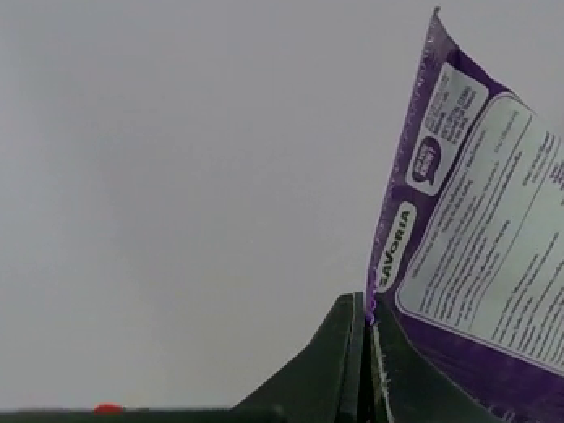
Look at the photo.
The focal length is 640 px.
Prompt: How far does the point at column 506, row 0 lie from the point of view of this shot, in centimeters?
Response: 64.9 cm.

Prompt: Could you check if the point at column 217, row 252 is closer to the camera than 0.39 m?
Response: Nope.

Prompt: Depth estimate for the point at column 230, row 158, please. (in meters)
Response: 0.628 m.

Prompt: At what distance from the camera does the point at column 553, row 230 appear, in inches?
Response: 6.1 in.

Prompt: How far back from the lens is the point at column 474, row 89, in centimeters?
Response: 13.9 cm.

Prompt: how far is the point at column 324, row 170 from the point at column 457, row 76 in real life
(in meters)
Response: 0.520 m.

